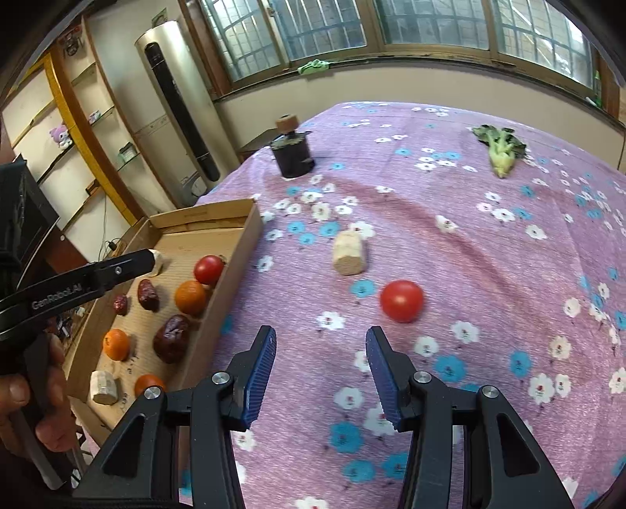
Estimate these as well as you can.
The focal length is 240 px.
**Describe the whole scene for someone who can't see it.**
A table covered with a flowered purple cloth stands in a room with a row of windows along the back. A brown tray of mixed items sits on the left, while a few other things, including a piece of broccoli, lie on the cloth. Black gripper jaws reach in from the bottom, and a hand is visible at the left edge.

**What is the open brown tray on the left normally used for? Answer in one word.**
Holding

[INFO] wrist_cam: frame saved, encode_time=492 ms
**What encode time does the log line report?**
492 ms

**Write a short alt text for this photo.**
A black two-jawed gripper reaches over a flowered tablecloth with a tray of produce on its left.

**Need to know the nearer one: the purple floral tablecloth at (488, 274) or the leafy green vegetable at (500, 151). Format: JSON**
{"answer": "purple floral tablecloth"}

